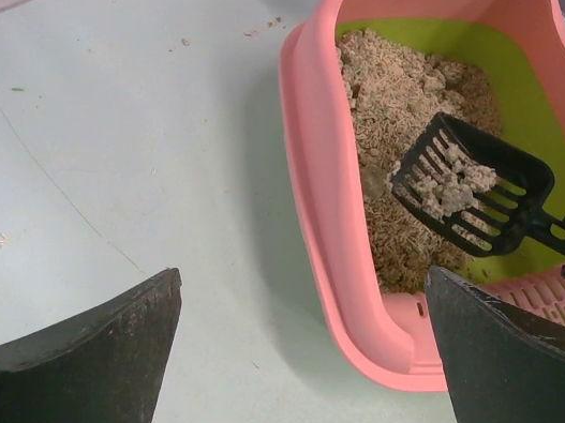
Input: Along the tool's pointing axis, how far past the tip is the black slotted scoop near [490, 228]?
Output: The black slotted scoop: 13.4 centimeters.
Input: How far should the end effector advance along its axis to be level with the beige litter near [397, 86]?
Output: 30.9 centimeters more.
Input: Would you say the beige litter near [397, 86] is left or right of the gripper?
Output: right
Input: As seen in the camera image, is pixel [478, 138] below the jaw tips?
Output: No.
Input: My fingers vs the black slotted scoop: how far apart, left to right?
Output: Probably 15.4 centimeters right.
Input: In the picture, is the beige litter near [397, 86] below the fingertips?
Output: No.
